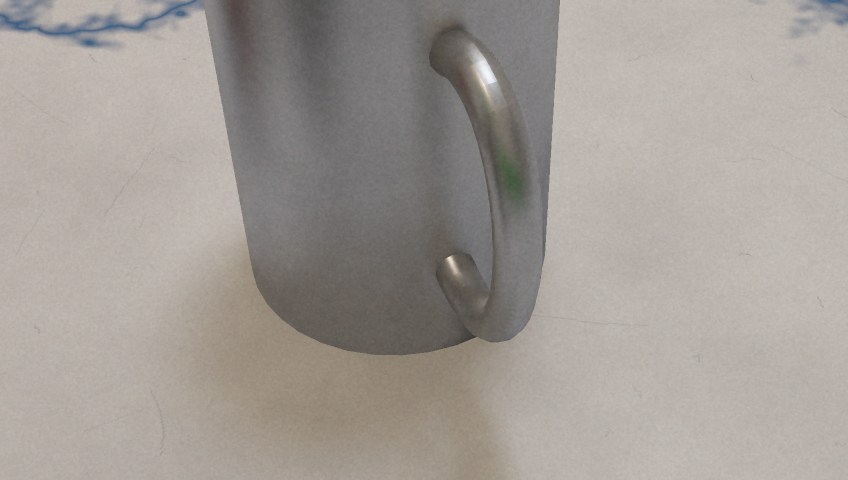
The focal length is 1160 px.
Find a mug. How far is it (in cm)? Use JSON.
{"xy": [391, 162], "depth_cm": 24.6}
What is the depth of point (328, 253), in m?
0.27
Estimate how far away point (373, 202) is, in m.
0.25
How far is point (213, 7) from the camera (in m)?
0.24
